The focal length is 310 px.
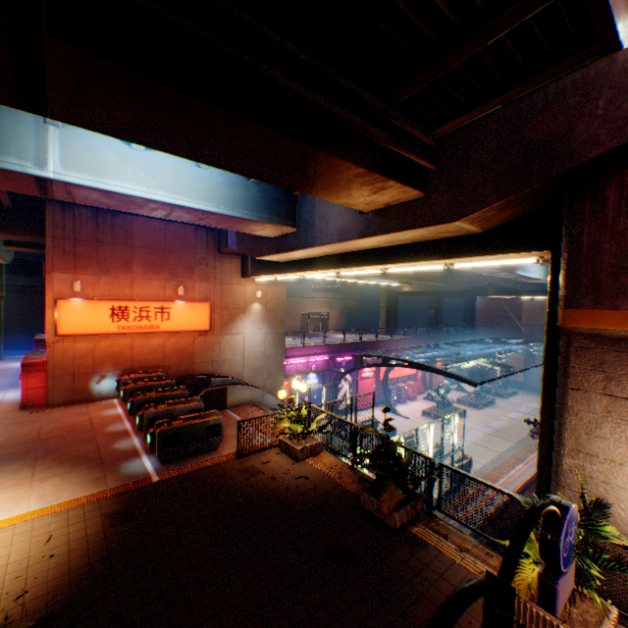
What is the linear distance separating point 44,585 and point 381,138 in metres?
9.98

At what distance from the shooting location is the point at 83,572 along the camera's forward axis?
5562mm

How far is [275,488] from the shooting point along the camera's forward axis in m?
8.23

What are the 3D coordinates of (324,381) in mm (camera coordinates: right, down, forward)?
(958, 6248, 29188)

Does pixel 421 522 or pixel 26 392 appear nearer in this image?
pixel 421 522

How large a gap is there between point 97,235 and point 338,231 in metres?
11.5

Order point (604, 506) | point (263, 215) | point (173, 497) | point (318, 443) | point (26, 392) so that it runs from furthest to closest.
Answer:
point (26, 392), point (263, 215), point (318, 443), point (173, 497), point (604, 506)

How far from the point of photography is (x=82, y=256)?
14094 millimetres

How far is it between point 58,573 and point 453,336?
45.3 metres

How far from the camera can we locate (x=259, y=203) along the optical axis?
36.0 ft

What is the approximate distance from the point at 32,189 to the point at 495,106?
11390 millimetres

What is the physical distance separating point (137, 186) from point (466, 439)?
28.6 meters

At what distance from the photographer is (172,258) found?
53.9 feet

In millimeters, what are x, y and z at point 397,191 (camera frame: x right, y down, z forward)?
(2050, -2985, 7672)

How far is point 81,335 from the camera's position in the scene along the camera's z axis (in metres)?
14.1

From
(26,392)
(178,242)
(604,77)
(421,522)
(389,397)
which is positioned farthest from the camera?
(389,397)

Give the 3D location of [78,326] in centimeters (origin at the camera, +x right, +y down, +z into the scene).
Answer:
(-1049, 55, 1395)

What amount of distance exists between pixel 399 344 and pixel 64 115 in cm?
3487

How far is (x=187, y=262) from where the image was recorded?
16938 millimetres

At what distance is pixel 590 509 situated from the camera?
4.68 meters

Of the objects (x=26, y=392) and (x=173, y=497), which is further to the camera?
(x=26, y=392)

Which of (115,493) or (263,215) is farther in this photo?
(263,215)

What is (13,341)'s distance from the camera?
30953mm
